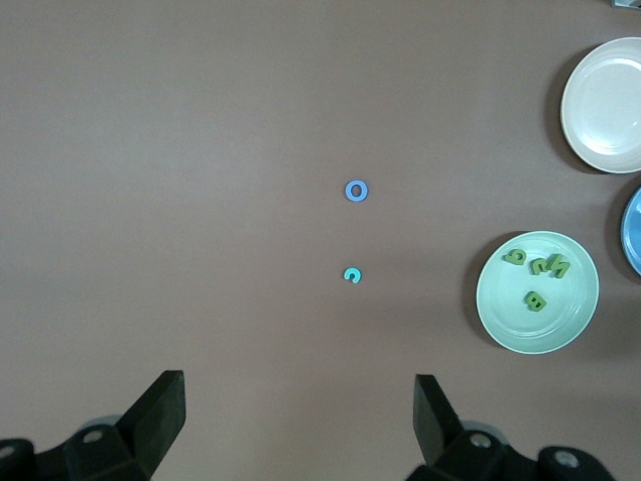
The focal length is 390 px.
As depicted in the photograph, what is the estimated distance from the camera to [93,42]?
1.882 feet

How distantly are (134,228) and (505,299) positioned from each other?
0.60 meters

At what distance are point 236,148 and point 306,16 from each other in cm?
22.1

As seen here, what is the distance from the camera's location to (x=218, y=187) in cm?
60.0

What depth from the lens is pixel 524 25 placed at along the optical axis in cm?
59.2

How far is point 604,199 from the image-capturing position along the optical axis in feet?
2.04

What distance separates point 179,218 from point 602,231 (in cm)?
67.7

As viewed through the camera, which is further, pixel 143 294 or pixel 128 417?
pixel 143 294

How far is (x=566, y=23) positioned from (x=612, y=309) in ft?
1.52

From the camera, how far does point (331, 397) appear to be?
0.64 metres

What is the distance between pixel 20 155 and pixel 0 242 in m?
0.14

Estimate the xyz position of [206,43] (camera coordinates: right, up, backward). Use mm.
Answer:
(-169, 290, -579)

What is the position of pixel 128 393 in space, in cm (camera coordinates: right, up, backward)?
(-31.1, -24.8, -62.7)

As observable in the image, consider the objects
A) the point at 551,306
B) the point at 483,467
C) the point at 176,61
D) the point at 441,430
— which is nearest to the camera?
the point at 483,467

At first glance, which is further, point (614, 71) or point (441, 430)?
point (614, 71)

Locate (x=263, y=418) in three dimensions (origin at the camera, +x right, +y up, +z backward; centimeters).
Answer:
(-9.4, -29.5, -64.0)

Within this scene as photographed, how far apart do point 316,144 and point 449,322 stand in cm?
35.5

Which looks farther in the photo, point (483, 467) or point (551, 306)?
point (551, 306)

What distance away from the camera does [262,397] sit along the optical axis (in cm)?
63.6

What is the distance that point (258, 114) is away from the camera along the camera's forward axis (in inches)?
23.26

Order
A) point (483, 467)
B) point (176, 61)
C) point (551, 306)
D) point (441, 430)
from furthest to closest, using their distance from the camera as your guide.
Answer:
point (551, 306)
point (176, 61)
point (441, 430)
point (483, 467)

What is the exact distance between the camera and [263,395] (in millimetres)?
636

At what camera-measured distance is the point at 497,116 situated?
0.60 metres
